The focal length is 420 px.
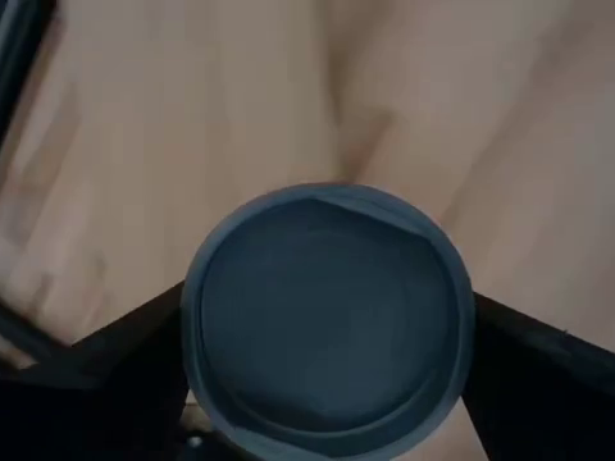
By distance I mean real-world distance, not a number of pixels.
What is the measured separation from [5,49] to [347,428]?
44.1cm

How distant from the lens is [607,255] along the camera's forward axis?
1.003 feet

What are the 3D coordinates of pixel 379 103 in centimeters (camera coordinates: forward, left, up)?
(32.3, -5.5, 9.8)

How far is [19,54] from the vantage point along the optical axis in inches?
14.31

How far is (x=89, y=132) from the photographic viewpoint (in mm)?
320

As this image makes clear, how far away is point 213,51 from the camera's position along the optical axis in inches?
11.68

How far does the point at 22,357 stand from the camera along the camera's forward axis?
0.398m

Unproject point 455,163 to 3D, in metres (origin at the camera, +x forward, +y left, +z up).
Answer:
(0.317, -0.111, 0.051)

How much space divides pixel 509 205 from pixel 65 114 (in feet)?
1.268

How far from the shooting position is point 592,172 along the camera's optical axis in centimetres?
30.2

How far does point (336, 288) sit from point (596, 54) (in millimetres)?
310

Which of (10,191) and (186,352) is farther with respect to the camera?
(10,191)

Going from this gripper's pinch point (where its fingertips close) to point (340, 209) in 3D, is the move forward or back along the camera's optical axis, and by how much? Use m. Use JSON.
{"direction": "back", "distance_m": 0.018}

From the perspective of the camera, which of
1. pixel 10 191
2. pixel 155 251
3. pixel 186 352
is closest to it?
pixel 186 352

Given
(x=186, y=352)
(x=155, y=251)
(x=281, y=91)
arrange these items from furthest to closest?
(x=155, y=251) → (x=281, y=91) → (x=186, y=352)

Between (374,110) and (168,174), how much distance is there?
16.6cm

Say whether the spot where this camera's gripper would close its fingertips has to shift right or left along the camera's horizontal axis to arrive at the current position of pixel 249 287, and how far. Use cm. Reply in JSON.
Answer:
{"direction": "left", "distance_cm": 1.9}

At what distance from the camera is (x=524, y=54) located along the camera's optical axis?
30.3cm

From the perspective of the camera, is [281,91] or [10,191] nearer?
[281,91]

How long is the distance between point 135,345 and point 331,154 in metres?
0.236

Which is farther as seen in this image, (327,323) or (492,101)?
(492,101)

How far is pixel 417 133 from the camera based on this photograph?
32.0cm

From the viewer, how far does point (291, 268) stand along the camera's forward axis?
95mm

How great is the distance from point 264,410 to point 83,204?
351mm

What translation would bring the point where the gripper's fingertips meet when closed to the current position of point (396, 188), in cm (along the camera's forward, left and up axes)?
(21.7, -6.3, 5.2)

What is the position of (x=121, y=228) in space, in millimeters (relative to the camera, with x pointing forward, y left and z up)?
(323, 148, 1)

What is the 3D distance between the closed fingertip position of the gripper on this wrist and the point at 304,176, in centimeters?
19.2
